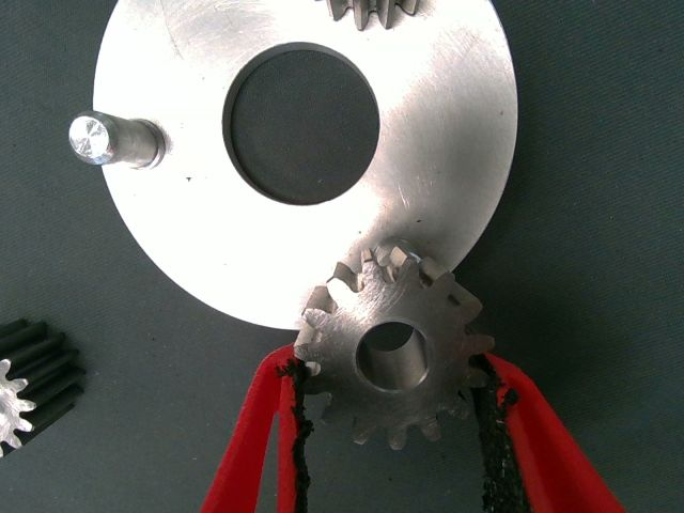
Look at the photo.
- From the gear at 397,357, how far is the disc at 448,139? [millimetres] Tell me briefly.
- Taking depth into account, the gear at 397,357 and the disc at 448,139 are 71 millimeters apart.
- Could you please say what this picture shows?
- Two red gripper fingers with black inner edges hold a metal gear over the edge of a silver disc with a central hole and an upright pin, with other gears partly in view on a dark surface.
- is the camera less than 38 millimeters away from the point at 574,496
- Nope.
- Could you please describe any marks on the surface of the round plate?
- Its shiny surface has some fine scratches and a few small dark specks.
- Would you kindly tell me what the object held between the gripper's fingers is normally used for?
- It is normally used to pass rotation and torque to other parts by meshing its teeth with theirs.
